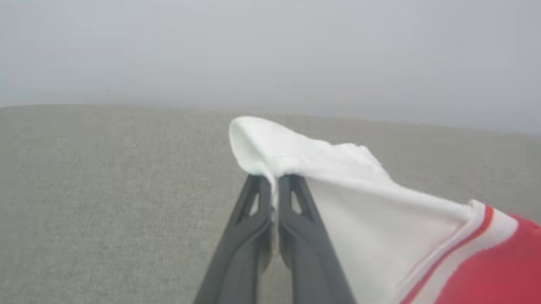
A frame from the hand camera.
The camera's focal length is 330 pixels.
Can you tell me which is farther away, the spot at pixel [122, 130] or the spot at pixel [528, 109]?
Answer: the spot at pixel [528, 109]
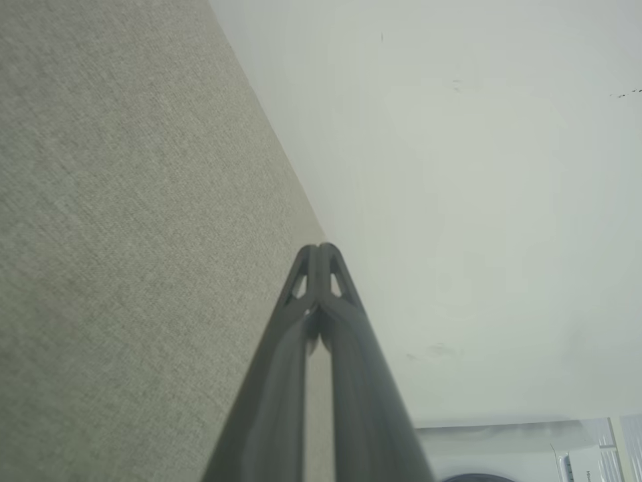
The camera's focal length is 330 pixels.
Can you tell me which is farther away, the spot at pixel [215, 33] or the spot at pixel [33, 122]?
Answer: the spot at pixel [215, 33]
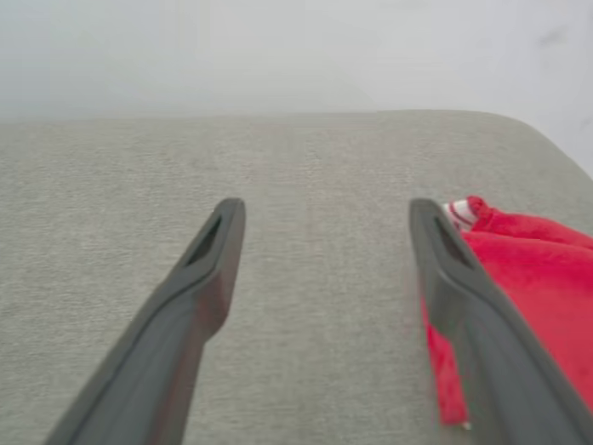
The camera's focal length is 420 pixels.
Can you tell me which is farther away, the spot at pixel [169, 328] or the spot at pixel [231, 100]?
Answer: the spot at pixel [231, 100]
